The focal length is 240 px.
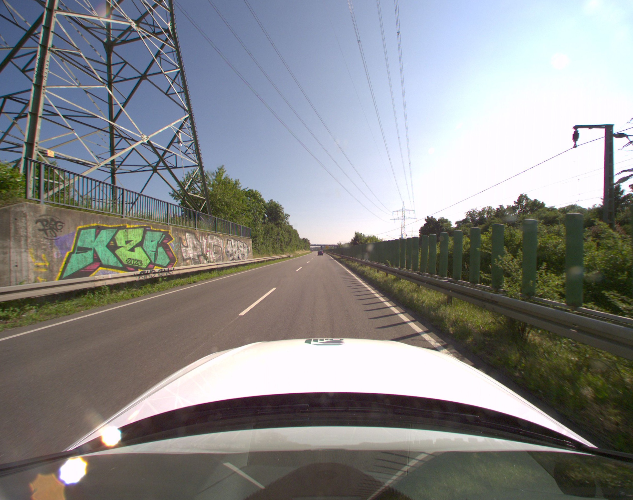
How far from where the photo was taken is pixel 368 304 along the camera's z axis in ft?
21.3

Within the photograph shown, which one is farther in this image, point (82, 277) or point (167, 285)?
point (167, 285)

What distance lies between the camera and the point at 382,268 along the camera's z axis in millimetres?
11804

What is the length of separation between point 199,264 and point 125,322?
7951 millimetres

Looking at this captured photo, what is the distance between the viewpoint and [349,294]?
7999 millimetres

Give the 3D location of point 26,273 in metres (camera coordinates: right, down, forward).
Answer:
(-7.15, 0.60, 5.76)

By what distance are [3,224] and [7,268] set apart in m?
1.02

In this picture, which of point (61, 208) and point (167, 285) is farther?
point (167, 285)

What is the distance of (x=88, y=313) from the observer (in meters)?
5.96

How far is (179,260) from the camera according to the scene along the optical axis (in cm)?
1181

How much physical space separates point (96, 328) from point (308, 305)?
453 cm

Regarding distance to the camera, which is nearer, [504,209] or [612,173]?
[612,173]

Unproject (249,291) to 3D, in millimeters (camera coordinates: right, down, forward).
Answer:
(-2629, 1575, 8767)

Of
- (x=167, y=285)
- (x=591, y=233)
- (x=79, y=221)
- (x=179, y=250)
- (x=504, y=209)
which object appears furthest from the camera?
(x=504, y=209)

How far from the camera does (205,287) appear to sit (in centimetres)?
995

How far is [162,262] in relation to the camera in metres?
10.6

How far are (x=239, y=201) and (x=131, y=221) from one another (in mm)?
16907

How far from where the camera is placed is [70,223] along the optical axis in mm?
6804

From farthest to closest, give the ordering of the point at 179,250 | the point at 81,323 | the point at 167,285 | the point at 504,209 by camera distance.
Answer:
the point at 504,209
the point at 179,250
the point at 167,285
the point at 81,323

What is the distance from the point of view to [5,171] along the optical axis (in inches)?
276

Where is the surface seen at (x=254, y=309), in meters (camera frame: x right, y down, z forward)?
(-1.74, 1.56, 6.16)

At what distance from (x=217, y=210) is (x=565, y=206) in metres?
56.3

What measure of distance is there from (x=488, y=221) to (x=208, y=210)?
67737mm
